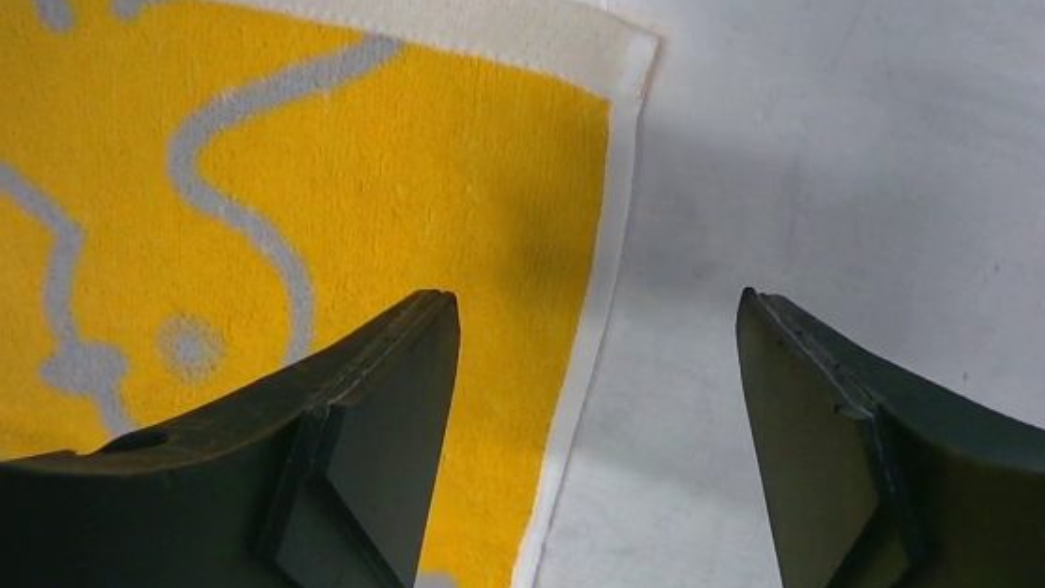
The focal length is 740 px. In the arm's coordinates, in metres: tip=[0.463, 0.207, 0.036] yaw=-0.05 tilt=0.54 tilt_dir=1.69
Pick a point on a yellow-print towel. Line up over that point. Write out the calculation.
Yellow-print towel: at (232, 179)
Spot straight below the gripper: (596, 247)
Error right in the image ≈ -0.089 m
Error up in the image ≈ 0.014 m
Image right, in the arm's axes = (cos(yaw), sin(yaw)) = (cos(-0.05), sin(-0.05)) = (0.999, -0.050)
Image up, in the arm's axes = (-sin(yaw), cos(yaw)) = (0.050, 0.999)
Move = error right × image right + error up × image up = -0.089 × (0.999, -0.050) + 0.014 × (0.050, 0.999) = (-0.088, 0.018) m
New position = tip + move = (0.463, 0.207) + (-0.088, 0.018) = (0.375, 0.225) m
Length of the move = √((-0.088)² + 0.018²) = 0.090 m
Lined up before moving (within 0.02 m)? 0.090 ≥ 0.02, so no
